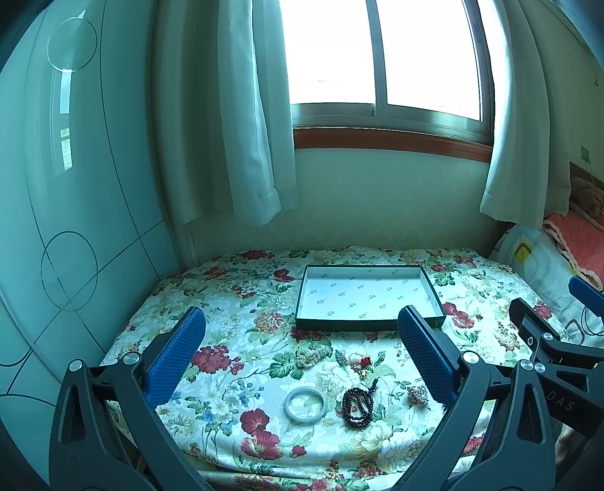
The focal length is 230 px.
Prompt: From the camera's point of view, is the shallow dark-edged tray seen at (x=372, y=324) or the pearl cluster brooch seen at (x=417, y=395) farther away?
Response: the shallow dark-edged tray

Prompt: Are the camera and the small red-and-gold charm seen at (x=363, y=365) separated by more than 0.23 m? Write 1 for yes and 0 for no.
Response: 1

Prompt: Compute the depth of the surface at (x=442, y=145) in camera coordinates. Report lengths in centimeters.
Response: 67.5 cm

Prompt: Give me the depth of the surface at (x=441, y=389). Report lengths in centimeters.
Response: 6.4 cm

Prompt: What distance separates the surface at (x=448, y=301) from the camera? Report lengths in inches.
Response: 19.5 in

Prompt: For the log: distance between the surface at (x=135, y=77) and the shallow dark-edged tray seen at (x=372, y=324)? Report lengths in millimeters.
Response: 1011 mm

